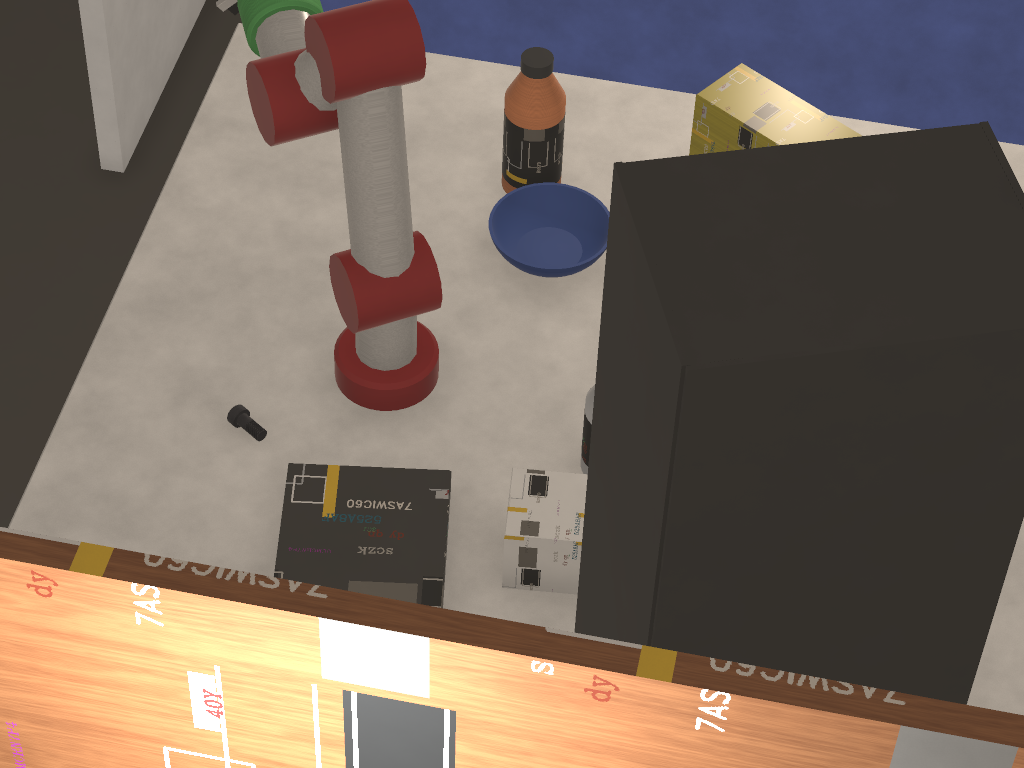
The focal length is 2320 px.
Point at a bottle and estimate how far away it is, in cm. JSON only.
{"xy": [533, 123], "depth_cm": 212.6}
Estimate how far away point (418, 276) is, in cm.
193.1
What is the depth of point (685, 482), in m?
1.398
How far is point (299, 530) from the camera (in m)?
1.895
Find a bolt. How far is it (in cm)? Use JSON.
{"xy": [246, 422], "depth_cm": 198.2}
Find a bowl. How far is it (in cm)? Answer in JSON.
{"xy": [550, 229], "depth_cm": 217.0}
